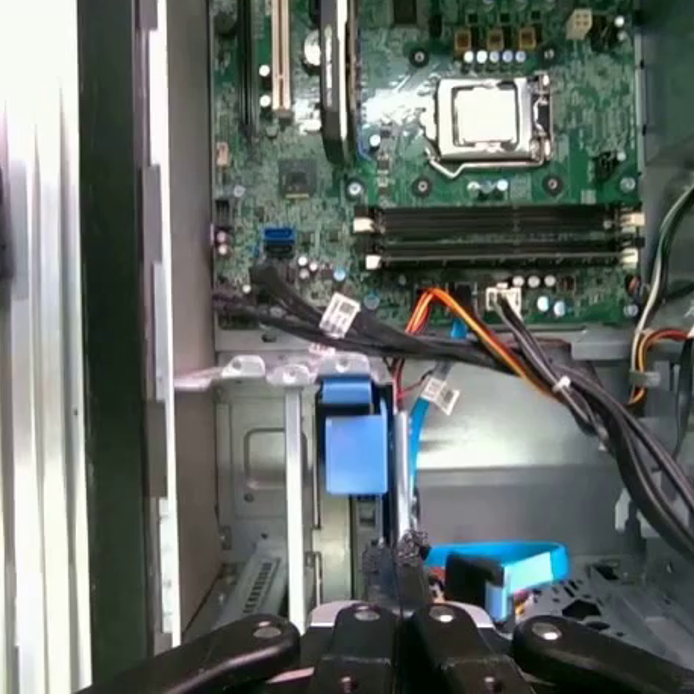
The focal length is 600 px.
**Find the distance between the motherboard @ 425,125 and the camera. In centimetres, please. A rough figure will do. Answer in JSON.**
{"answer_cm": 34}

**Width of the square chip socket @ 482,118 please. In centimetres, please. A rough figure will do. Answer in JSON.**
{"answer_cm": 5}

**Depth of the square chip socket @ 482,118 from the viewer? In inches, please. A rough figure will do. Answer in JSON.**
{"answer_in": 13}

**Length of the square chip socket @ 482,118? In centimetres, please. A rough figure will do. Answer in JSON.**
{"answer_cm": 7}

